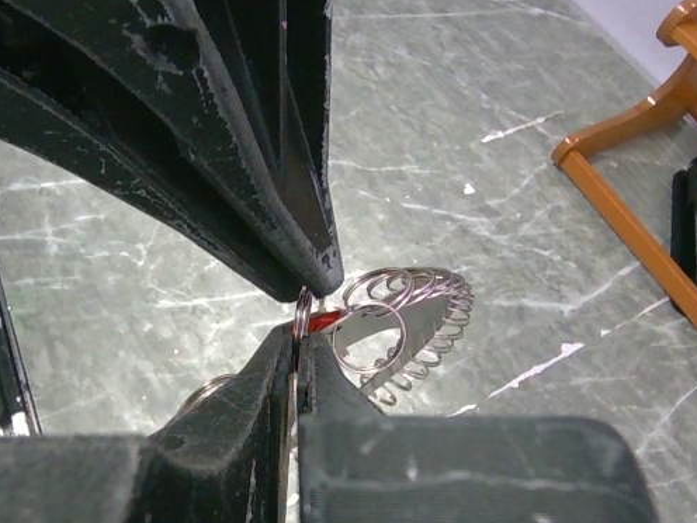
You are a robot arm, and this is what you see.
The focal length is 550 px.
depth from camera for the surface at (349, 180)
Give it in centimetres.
55.1 cm
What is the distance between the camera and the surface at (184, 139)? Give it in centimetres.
9.9 cm
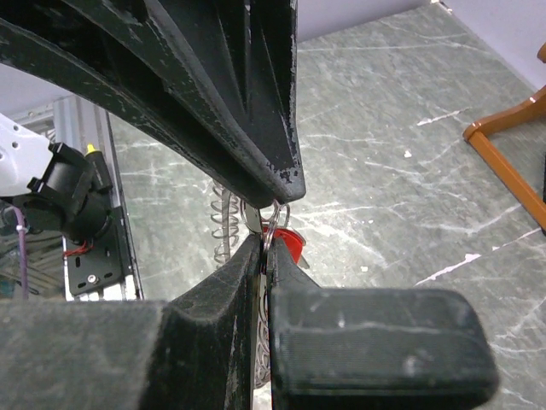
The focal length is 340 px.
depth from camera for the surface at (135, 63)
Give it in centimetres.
10.1 cm
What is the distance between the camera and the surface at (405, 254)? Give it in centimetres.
44.7 cm
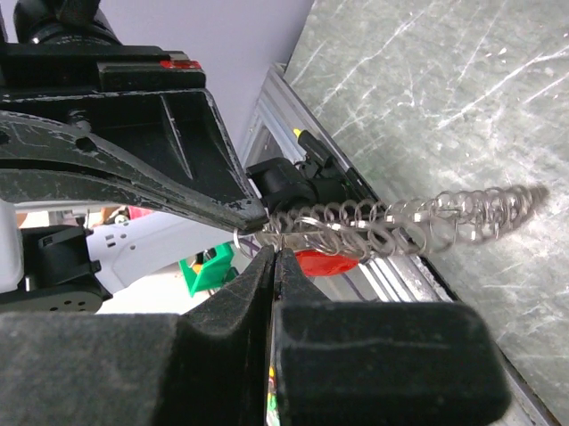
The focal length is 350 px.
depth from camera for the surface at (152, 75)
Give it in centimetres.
16.8 cm
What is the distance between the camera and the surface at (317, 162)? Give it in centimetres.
54.7 cm
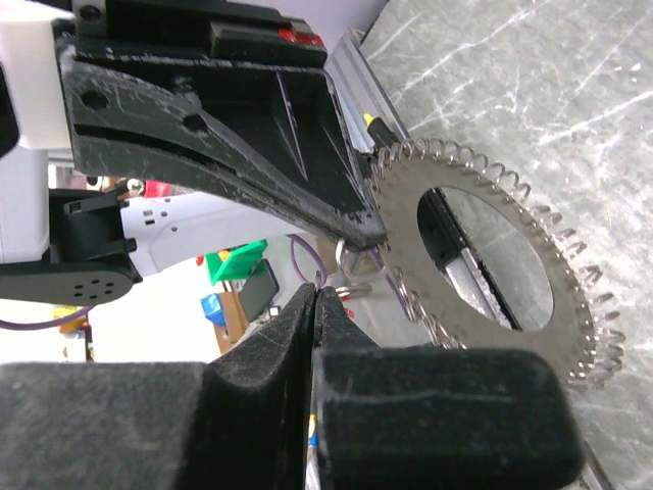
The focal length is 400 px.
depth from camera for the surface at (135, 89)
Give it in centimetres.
13.4 cm
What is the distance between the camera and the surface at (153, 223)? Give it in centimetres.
36.6 cm
